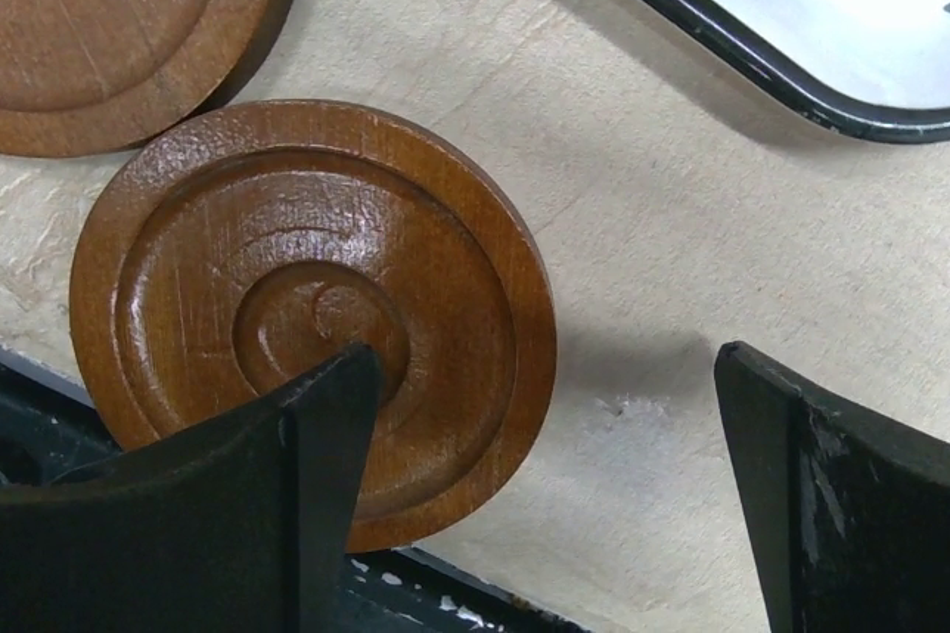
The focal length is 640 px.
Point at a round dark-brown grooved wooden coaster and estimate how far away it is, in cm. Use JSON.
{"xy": [297, 230], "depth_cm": 13.9}
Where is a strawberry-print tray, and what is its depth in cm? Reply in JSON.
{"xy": [909, 28], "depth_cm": 13.1}
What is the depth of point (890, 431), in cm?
9.2
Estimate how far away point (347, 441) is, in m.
0.127
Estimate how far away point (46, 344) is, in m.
0.155
